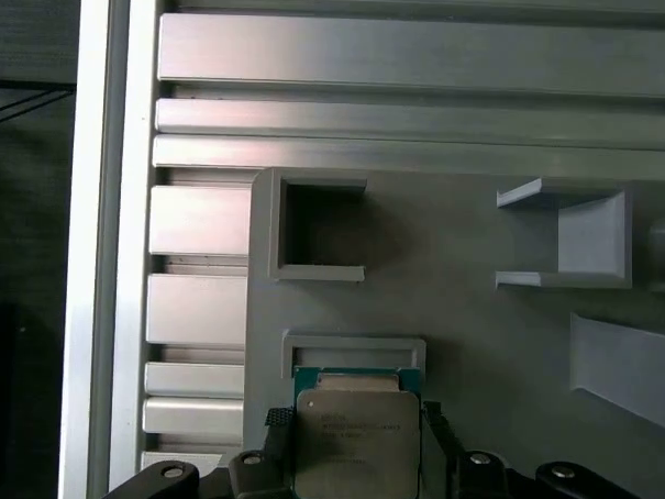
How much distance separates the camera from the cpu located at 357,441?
About 0.147 m.
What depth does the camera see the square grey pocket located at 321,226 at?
About 0.190 m.
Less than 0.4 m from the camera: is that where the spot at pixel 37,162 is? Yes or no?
No.
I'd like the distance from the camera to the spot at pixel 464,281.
About 0.190 m.
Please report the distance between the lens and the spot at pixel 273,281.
About 0.189 m.
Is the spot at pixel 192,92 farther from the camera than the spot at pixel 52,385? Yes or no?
No.
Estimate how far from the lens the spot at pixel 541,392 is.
About 0.189 m.
